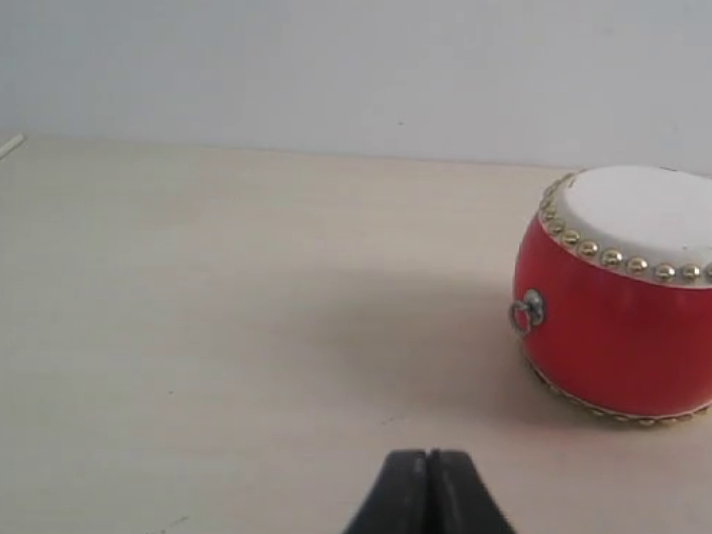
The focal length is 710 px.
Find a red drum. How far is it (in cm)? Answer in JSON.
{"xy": [646, 279], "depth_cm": 33.3}
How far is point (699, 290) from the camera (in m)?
0.333
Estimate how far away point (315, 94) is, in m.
0.657
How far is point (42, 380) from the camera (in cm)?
40.1
